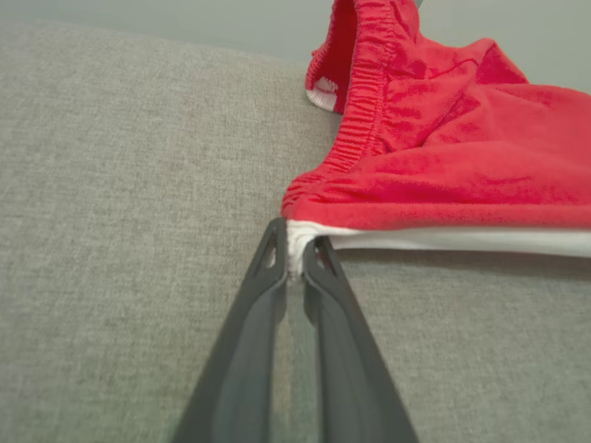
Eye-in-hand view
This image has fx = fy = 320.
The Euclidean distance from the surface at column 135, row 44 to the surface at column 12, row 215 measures 12.8 centimeters.
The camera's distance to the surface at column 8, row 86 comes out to 13.7 centimeters.
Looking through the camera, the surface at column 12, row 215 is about 10.4 centimeters away.
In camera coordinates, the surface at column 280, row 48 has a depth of 47.4 centimeters.
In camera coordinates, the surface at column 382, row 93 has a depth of 14.6 centimeters.
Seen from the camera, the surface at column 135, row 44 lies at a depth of 18.0 centimeters.
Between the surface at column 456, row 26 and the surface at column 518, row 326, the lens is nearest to the surface at column 518, row 326.
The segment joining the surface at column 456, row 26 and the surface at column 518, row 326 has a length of 49.7 centimeters.
